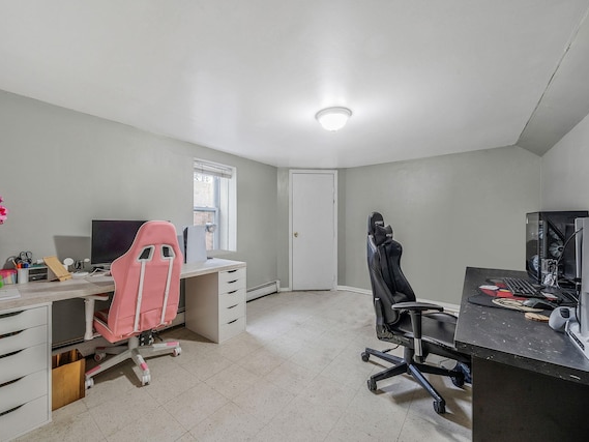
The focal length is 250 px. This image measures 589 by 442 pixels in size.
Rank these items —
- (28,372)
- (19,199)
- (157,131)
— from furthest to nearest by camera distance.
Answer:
1. (157,131)
2. (19,199)
3. (28,372)

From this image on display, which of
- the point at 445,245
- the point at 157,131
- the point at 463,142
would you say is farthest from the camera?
the point at 445,245

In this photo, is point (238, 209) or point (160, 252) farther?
point (238, 209)

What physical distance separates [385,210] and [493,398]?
3.34m

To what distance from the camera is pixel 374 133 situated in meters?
2.81

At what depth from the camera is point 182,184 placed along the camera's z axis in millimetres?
2969

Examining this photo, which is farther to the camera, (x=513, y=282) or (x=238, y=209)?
(x=238, y=209)

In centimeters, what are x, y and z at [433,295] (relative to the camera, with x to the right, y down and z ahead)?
(202, 110, 382)

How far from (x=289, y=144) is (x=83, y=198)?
2227 millimetres

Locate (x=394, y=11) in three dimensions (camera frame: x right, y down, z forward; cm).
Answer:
(46, -96, 118)

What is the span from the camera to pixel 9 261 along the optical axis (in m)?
1.78

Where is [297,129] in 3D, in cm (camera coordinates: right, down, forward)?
(2, -97, 267)

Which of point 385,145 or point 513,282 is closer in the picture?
point 513,282

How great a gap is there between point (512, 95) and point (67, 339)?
160 inches

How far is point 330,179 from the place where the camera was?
4546 millimetres

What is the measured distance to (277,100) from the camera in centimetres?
200

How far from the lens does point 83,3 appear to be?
1.07 meters

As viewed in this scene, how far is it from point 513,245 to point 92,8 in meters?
4.44

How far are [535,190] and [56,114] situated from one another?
5.05 meters

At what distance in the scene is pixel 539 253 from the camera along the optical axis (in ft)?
6.78

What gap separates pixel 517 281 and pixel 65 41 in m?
3.45

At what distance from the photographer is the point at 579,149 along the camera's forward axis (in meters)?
2.13

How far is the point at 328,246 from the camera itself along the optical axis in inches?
179
